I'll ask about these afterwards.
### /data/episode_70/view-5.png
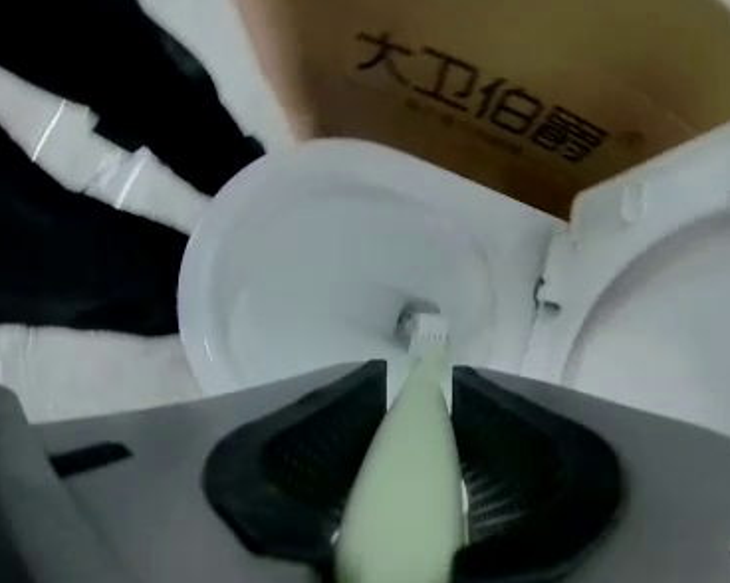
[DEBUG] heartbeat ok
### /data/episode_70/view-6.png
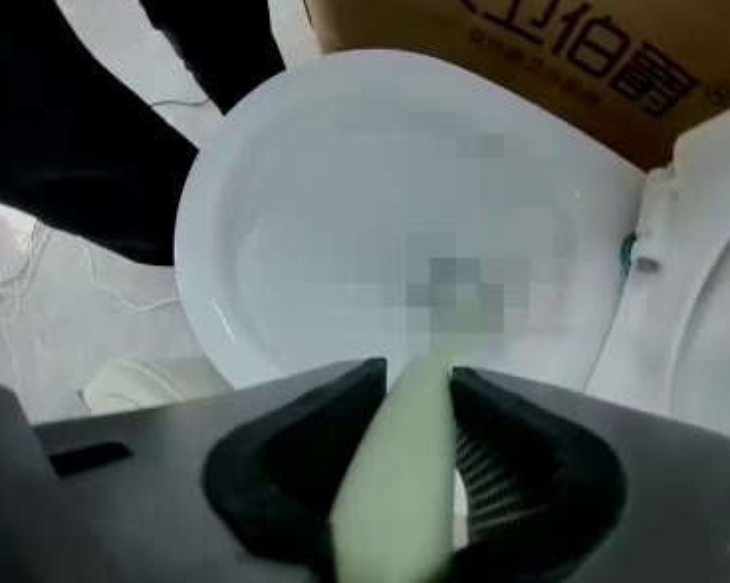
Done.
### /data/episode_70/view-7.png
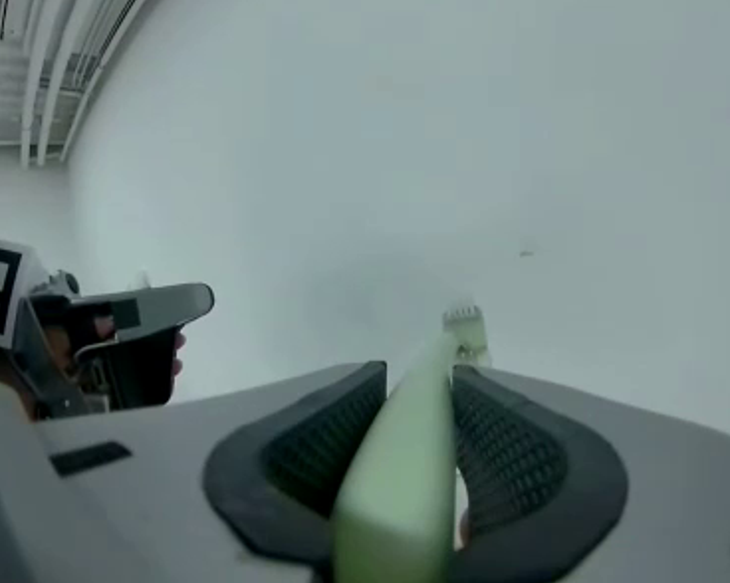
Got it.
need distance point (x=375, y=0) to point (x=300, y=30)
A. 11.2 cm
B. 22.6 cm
B
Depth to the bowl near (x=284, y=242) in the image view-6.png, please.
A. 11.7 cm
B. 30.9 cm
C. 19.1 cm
B
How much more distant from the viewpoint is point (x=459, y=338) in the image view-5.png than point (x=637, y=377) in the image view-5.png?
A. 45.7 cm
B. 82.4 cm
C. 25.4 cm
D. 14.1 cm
C
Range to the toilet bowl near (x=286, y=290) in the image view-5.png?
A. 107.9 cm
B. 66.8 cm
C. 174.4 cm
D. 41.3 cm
D
